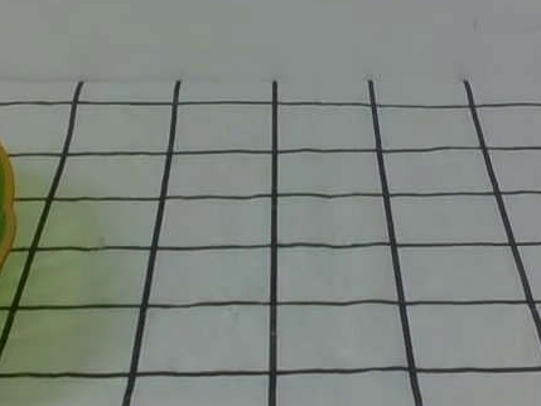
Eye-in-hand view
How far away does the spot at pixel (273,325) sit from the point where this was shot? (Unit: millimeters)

458 mm

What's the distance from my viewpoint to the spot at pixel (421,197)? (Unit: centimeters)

54.3 cm

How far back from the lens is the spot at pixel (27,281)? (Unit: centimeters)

48.5 cm

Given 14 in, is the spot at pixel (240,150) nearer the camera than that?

no

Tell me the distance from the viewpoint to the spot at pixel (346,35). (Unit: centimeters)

62.7 cm

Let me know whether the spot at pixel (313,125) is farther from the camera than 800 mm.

no

